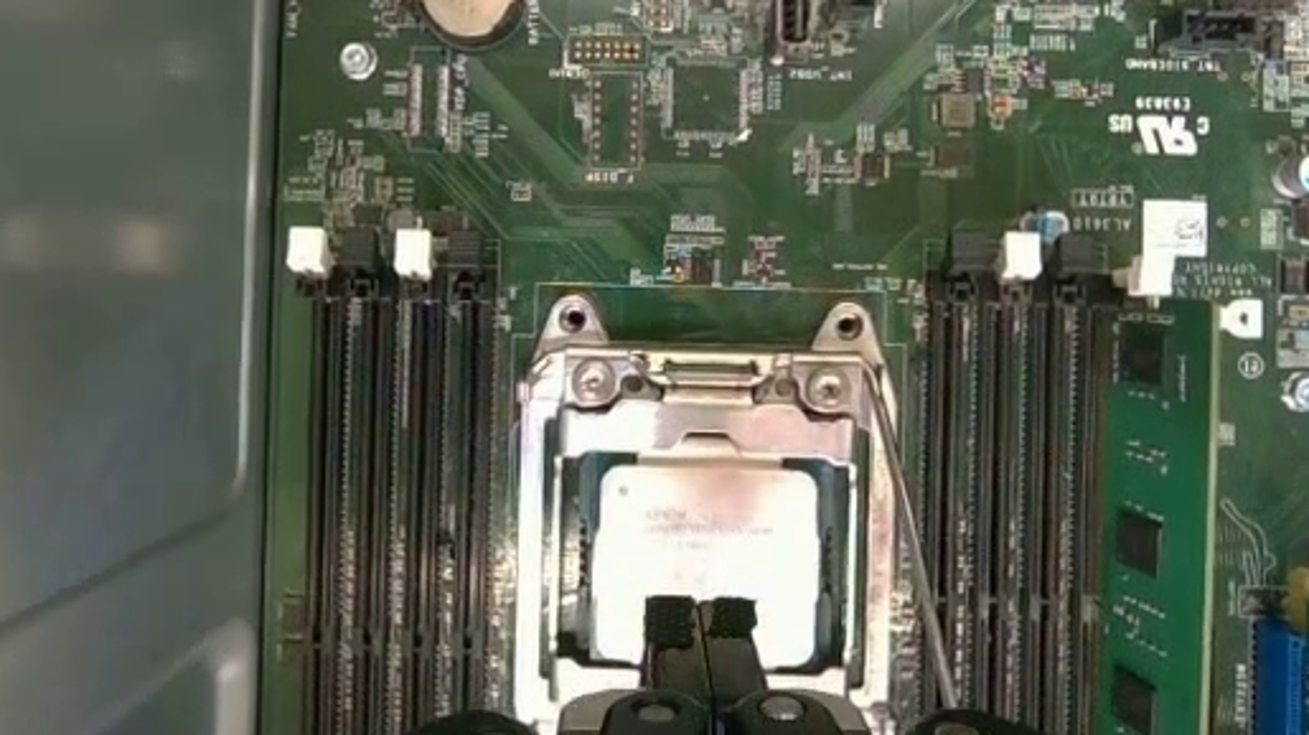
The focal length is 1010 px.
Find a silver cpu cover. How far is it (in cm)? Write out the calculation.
Position in the image: (705, 474)
Edges: (520, 512), (894, 519)
Apparent size = √((894 − 520)² + (519 − 512)²) = 374 px
Physical size ≈ 7.5 cm
Depth = focal length × physical size / apparent size = 1010 × 7.5 / 374 = 20.3 cm
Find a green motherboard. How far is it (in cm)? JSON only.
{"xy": [1066, 164], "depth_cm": 20.5}
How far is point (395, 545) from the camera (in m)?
0.20
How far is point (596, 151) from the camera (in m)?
0.21
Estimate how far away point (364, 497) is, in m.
0.20
